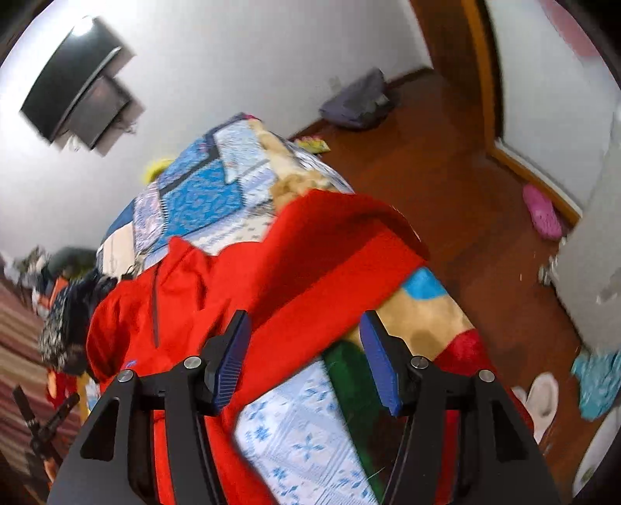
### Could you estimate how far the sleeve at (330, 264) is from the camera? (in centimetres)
23.9 centimetres

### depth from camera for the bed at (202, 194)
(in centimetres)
56.7 centimetres

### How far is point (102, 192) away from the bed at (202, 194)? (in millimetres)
1243 millimetres

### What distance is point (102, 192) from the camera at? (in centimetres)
112.9 centimetres

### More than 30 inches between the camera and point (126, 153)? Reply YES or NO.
YES

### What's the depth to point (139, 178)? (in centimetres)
121.2 centimetres

